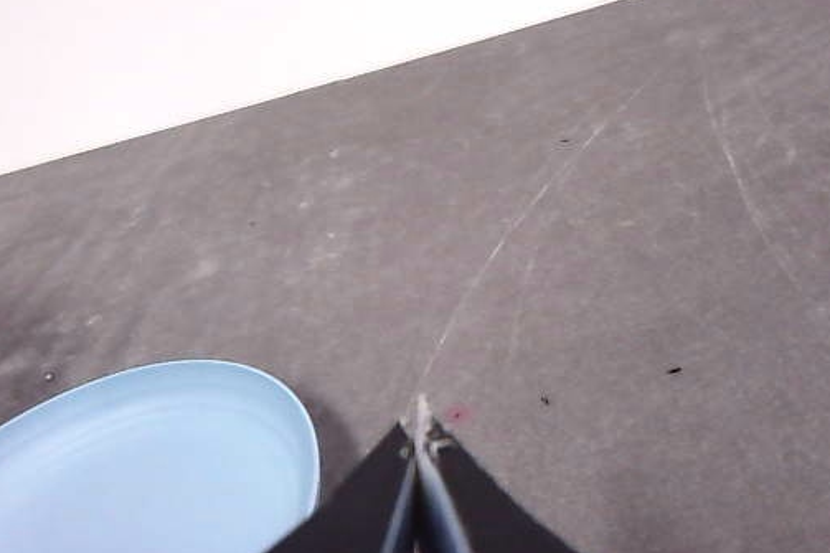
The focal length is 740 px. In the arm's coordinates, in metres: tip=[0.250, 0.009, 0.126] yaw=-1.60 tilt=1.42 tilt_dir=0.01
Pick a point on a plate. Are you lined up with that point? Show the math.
Plate: pixel (150, 496)
Going straight down, the gripper lands: below the image
Offset right in the image ≈ -0.142 m
Offset up in the image ≈ 0.128 m
Image right, in the arm's axes = (cos(yaw), sin(yaw)) = (cos(-1.60), sin(-1.60)) = (-0.029, -1.000)
Image up, in the arm's axes = (-sin(yaw), cos(yaw)) = (1.000, -0.029)
Move = offset right × image right + offset up × image up = -0.142 × (-0.029, -1.000) + 0.128 × (1.000, -0.029) = (0.132, 0.138) m
New position = tip + move = (0.250, 0.009) + (0.132, 0.138) = (0.382, 0.147) m
Distance to move = √(0.132² + 0.138²) = 0.191 m
Lined up (within 0.02 m)? 0.191 ≥ 0.02, so no
